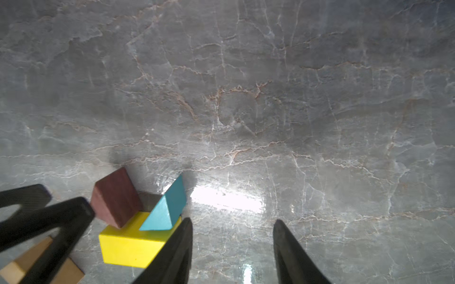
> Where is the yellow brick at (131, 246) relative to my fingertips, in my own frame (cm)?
Left by 8.2 cm / down by 4.6 cm / forward by 1.7 cm
